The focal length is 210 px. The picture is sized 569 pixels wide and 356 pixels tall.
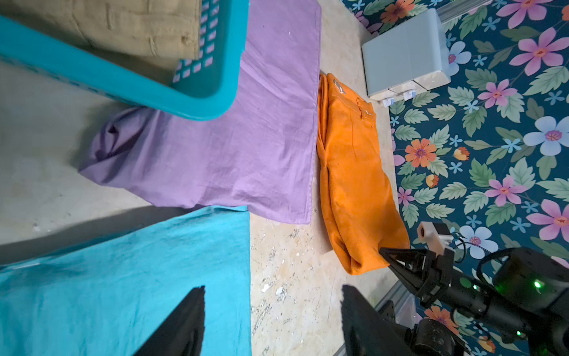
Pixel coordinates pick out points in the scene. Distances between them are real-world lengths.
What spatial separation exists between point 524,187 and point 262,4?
0.750m

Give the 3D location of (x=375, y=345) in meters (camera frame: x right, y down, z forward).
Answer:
(0.028, 0.048, 0.066)

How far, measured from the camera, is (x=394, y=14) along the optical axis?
2.080ft

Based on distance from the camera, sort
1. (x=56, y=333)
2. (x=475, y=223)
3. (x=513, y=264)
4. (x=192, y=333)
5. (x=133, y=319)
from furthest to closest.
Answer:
(x=475, y=223)
(x=513, y=264)
(x=133, y=319)
(x=56, y=333)
(x=192, y=333)

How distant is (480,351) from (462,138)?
0.581m

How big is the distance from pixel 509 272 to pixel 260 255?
346 mm

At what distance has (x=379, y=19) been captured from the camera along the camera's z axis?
2.128ft

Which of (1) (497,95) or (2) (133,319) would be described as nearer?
(2) (133,319)

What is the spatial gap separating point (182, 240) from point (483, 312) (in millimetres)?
427

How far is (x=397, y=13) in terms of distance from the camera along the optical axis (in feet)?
2.075

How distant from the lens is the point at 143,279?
0.171m

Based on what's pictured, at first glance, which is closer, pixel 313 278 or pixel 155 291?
pixel 155 291

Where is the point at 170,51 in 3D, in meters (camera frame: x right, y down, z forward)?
(-0.082, -0.085, 0.150)

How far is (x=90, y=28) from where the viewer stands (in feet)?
0.420

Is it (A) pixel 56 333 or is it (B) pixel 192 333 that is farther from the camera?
(A) pixel 56 333

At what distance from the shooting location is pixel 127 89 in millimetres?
107

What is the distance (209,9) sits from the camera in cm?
16.1

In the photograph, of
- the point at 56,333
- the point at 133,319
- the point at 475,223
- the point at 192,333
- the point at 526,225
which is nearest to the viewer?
the point at 192,333

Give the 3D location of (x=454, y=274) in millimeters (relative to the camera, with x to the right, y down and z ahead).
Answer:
(265, 141, 342)

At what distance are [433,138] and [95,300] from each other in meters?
0.845

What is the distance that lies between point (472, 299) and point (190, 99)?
445 mm

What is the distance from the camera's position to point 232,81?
0.492 ft

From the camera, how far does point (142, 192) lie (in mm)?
175
